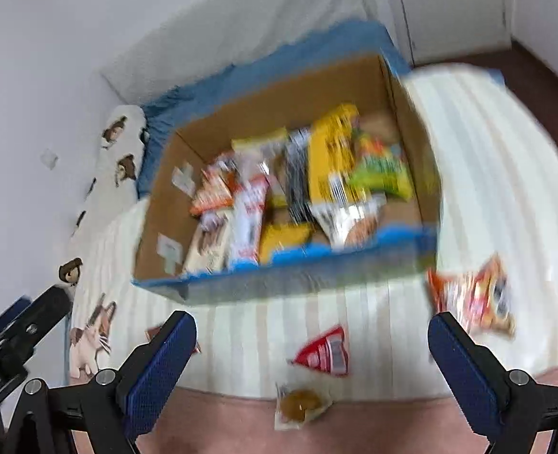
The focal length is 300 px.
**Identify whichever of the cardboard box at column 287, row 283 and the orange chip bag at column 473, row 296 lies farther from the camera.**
The cardboard box

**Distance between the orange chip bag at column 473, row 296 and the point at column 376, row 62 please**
11.2 inches

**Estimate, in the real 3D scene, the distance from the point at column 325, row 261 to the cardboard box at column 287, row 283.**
2.6 inches

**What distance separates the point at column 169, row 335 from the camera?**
3.5 inches

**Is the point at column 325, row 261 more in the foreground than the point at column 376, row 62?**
Yep

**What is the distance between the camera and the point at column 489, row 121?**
11.4 inches

